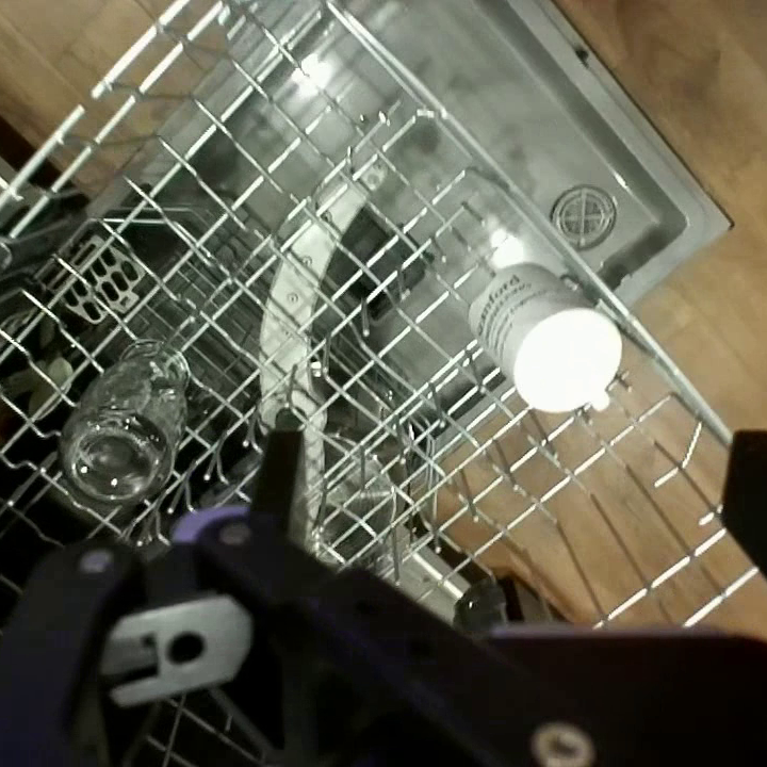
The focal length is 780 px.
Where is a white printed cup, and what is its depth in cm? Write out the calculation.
Pixel: (567, 356)
Endpoints: (510, 380), (584, 304)
Apparent size = sqrt((584 - 510)**2 + (380 - 304)**2) = 106 px
Physical size ~ 7.3 cm
Distance = focal length * physical size / apparent size = 780 * 7.3 / 106 = 53.7 cm
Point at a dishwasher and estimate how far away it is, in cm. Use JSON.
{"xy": [540, 137], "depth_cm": 100.2}
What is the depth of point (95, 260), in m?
0.633
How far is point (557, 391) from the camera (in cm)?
55.9
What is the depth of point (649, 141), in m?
1.000
